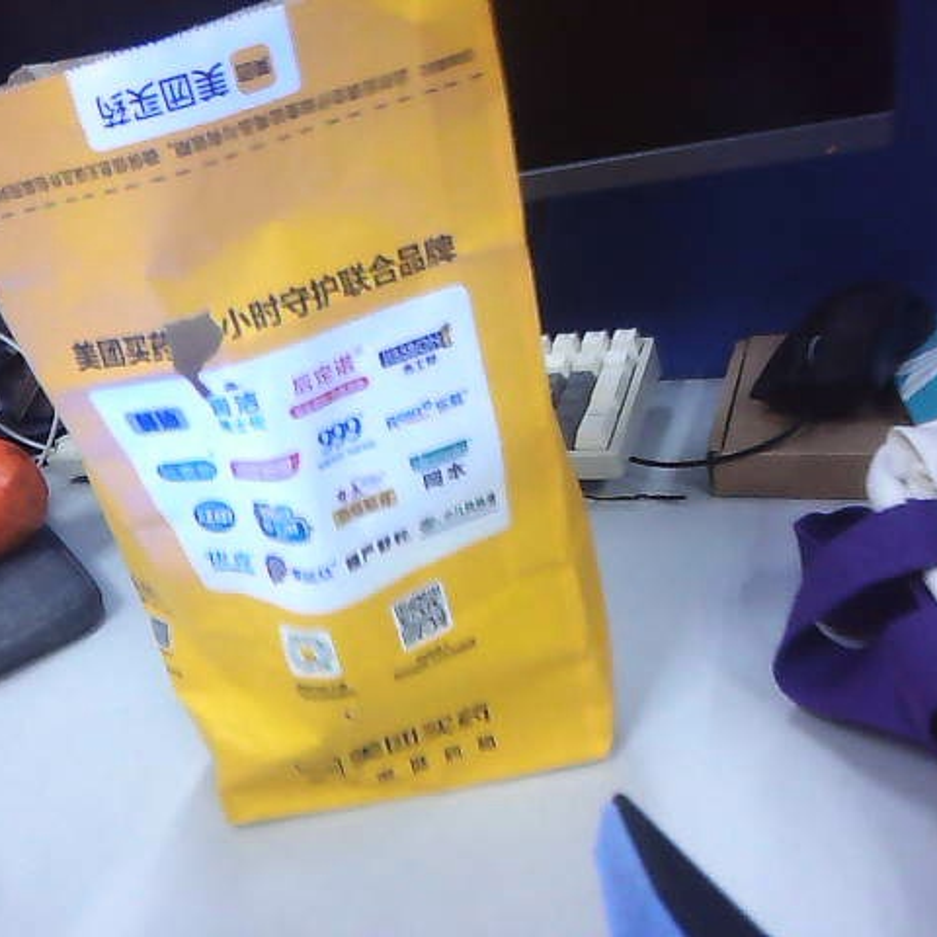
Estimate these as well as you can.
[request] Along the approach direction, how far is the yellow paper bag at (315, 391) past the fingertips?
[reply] Something like 0.159 meters.
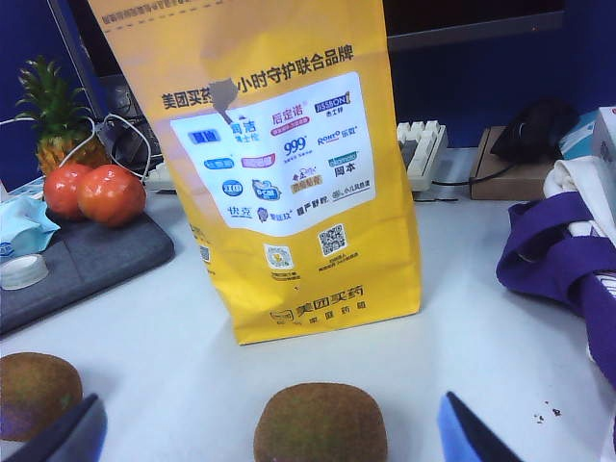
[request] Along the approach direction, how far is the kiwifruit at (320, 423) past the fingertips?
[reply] Something like 0.080 meters.
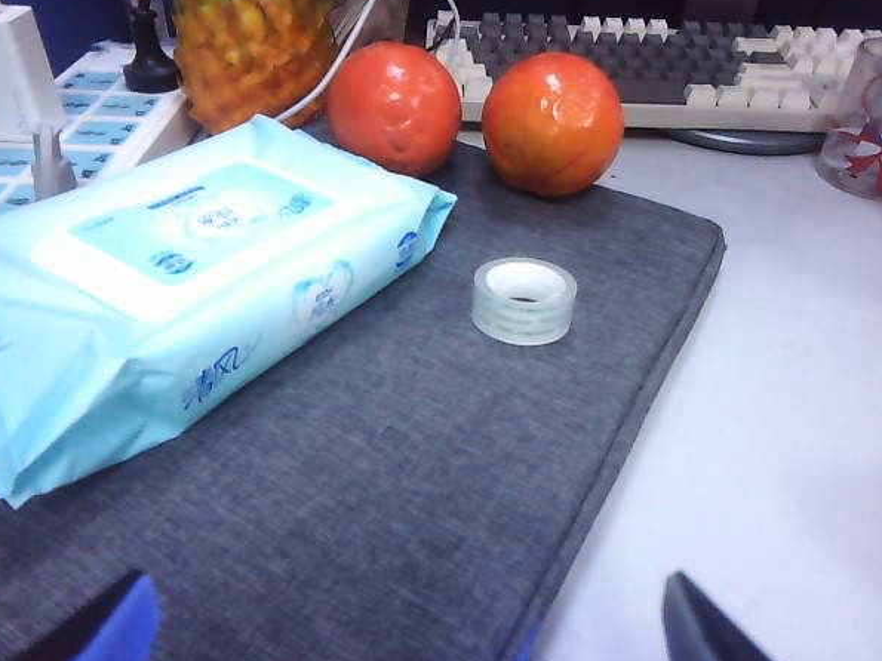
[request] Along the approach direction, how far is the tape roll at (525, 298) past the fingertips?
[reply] Something like 0.195 meters.
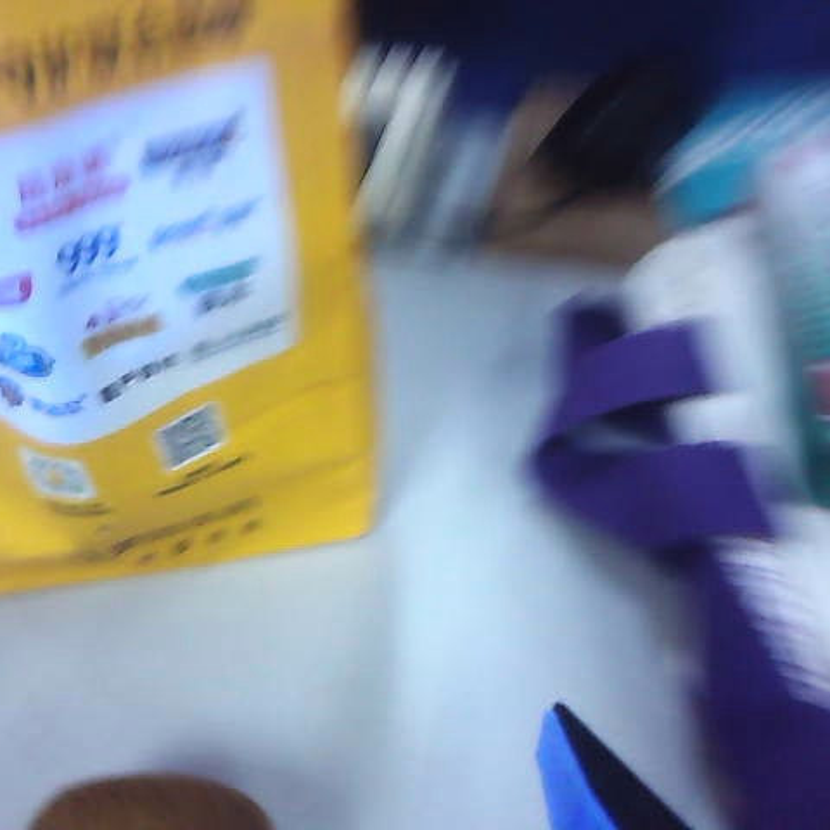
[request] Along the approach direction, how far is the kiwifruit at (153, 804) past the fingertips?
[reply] Something like 0.057 meters.
